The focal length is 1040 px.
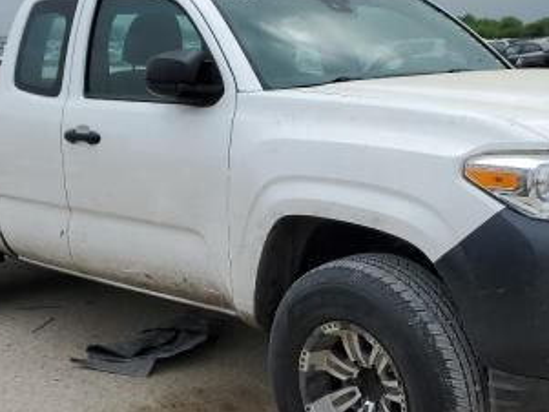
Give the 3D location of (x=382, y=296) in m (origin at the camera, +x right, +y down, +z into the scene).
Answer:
(0.34, 0.29, 3.30)

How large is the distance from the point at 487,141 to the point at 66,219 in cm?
243

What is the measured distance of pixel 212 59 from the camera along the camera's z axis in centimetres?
409

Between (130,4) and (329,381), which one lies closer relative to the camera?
(329,381)

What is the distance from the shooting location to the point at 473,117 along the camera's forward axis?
318 centimetres

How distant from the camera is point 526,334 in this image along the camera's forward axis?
2.98m

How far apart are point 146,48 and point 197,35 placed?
15.4 inches

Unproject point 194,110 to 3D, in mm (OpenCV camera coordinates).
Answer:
(-313, -377, 4147)

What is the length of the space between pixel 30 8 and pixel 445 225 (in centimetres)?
311

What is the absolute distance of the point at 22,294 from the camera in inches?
263

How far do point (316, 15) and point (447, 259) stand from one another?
1701mm

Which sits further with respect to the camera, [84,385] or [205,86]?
[84,385]

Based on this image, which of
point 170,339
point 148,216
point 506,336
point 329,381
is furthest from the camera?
point 170,339

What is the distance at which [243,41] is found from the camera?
13.6ft

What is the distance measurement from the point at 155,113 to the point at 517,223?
1.85 m

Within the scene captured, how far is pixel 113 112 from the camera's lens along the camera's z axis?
4.55 meters

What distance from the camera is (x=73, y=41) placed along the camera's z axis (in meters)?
4.96

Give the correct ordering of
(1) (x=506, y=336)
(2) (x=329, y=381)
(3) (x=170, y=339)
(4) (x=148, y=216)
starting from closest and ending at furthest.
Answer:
(1) (x=506, y=336), (2) (x=329, y=381), (4) (x=148, y=216), (3) (x=170, y=339)

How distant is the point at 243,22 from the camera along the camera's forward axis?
4.24 meters

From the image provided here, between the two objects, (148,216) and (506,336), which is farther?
(148,216)

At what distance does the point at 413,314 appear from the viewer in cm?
323

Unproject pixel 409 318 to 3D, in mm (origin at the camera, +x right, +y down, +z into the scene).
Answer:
(421, 351, 3229)

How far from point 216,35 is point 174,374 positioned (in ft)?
5.83
